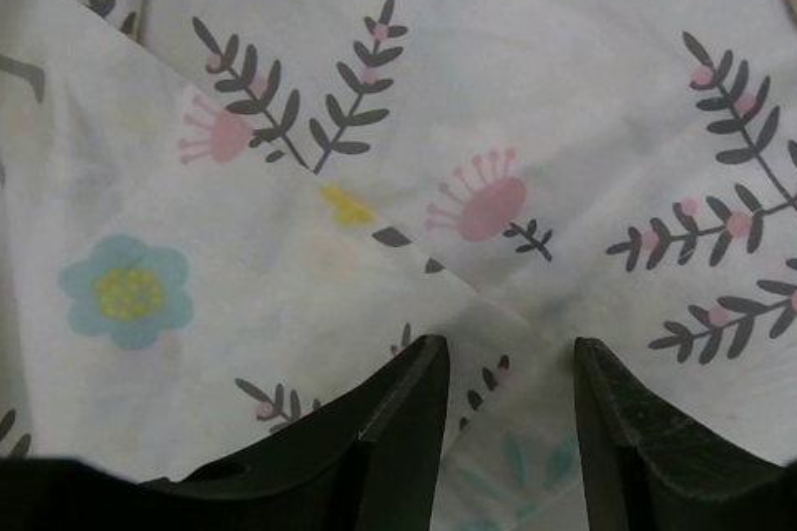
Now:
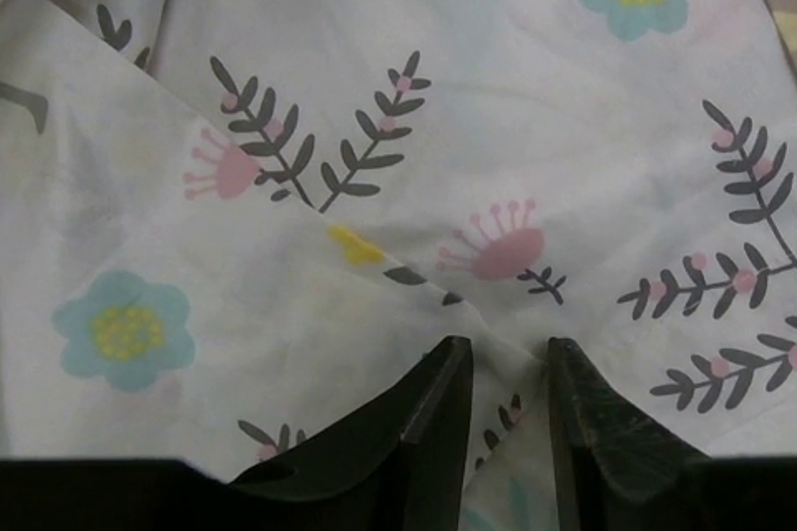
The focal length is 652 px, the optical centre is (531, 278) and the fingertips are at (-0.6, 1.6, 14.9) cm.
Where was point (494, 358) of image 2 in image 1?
[479, 322]
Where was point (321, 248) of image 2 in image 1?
[313, 209]
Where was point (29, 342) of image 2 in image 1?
[38, 303]
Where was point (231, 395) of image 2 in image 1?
[228, 355]
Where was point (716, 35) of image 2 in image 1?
out of view
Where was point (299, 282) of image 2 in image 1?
[292, 244]
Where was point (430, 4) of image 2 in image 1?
out of view
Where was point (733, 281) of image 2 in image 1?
[727, 225]
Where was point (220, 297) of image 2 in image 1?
[217, 259]
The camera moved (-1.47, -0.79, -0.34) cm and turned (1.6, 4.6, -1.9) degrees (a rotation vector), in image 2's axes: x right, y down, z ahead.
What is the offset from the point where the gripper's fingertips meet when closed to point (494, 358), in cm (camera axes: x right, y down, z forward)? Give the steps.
In image 1: (479, 322)
Lens distortion: small
Without the rotation = (479, 322) rotated by (-1.6, -4.6, 1.9) degrees = (424, 338)
Disparity in x = 424 − 494 = -70 px
Pixels from centre = 424 − 531 = -107 px
Depth = (focal length × move right − pixels from centre × move ahead) ÷ disparity = (652 × (-1.47) − (-107) × (-0.34)) ÷ (-70) = (-958.44 − 36.38) ÷ (-70) = -994.82 ÷ (-70) = 14.2 cm
Right of the camera = (x − centre x) × depth ÷ focal length = (494 − 531) × 14.2 ÷ 652 = -0.8 cm
Down from the camera = (y − centre y) × depth ÷ focal length = (358 − 278) × 14.2 ÷ 652 = 1.7 cm
Offset = (right, down, depth) − fingertips = (-0.8, 1.7, 14.2) − (-0.6, 1.6, 14.9) = (-0.2, 0.1, -0.7) cm
Between the fingers? yes
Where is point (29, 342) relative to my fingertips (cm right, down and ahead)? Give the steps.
In image 1: (38, 303)
Lens distortion: small
Without the rotation = (38, 303) rotated by (-1.6, -4.6, 1.9) degrees = (-51, 305)
Disparity in x = -51 − 29 = -80 px
Pixels from centre = -51 − 531 = -582 px
Depth = (focal length × move right − pixels from centre × move ahead) ÷ disparity = (652 × (-1.47) − (-582) × (-0.34)) ÷ (-80) = (-958.44 − 197.88) ÷ (-80) = -1156.32 ÷ (-80) = 14.5 cm
Right of the camera ≈ -11.3 cm
Down from the camera ≈ 1.5 cm
Offset = (right, down, depth) − fingertips = (-11.3, 1.5, 14.5) − (-0.6, 1.6, 14.9) = (-10.7, -0.1, -0.4) cm
Between the fingers? no
